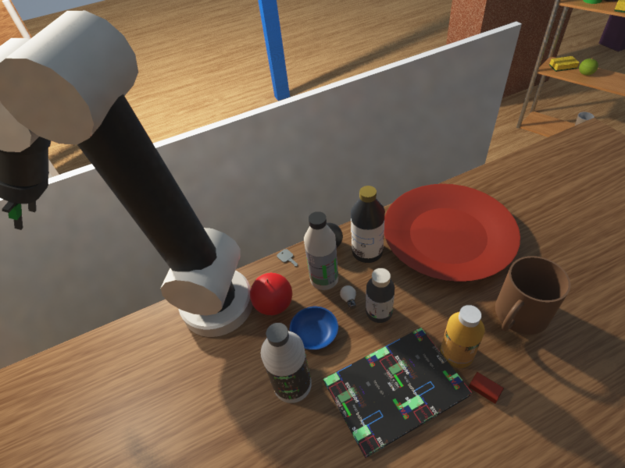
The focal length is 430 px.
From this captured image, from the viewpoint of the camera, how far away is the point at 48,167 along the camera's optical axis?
0.66 m

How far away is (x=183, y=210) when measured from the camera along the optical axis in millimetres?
632

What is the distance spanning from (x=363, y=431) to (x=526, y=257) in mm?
387

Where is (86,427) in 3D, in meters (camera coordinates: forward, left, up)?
(0.701, 0.366, -0.314)

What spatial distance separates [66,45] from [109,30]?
0.06 metres

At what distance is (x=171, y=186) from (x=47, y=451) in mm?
471

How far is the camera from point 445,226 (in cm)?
91.4

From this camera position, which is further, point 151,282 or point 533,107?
point 533,107

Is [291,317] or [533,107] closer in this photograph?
[291,317]

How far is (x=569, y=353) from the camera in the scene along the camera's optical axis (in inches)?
28.00

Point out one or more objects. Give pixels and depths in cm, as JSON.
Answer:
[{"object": "key", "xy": [286, 257], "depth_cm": 89.8}, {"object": "bowl", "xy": [315, 327], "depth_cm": 78.1}, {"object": "bottle", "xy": [462, 337], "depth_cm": 64.8}]

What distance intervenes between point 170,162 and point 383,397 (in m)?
0.70

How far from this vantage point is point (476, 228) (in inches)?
35.50

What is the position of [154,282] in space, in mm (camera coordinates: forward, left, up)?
(1252, 457, -141)

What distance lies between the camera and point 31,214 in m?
0.95

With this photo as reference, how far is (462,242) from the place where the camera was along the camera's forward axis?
0.88 m

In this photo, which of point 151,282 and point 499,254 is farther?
point 151,282

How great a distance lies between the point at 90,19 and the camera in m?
0.48
